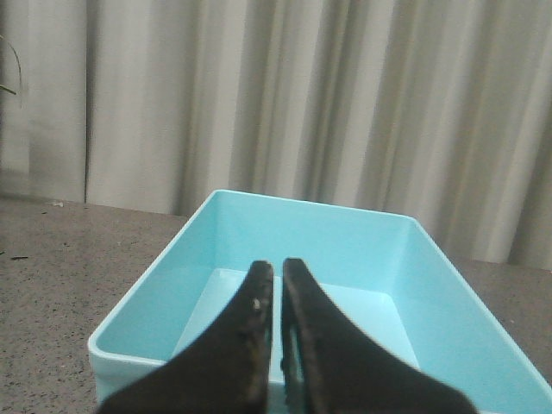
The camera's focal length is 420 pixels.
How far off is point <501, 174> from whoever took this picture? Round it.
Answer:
Estimated at 66 centimetres.
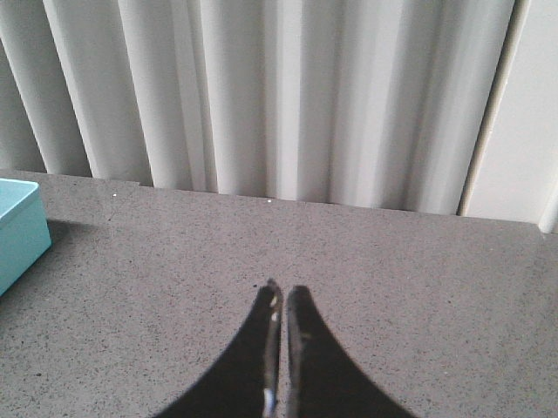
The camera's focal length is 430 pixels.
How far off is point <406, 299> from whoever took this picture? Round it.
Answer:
Estimated at 55 centimetres.
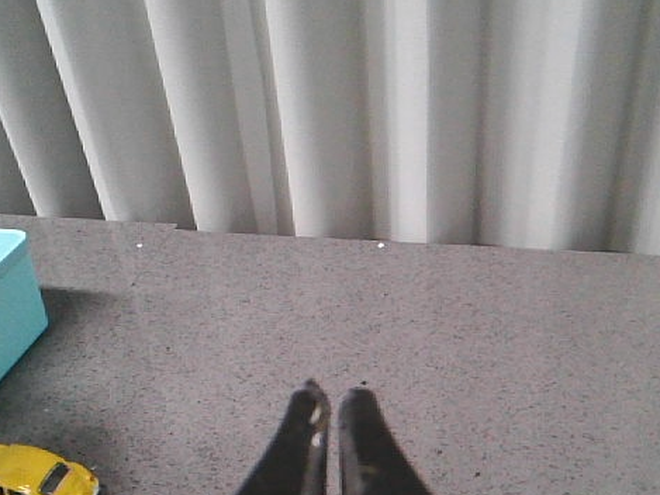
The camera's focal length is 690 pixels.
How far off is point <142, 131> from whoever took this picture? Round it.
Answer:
Estimated at 79 centimetres.
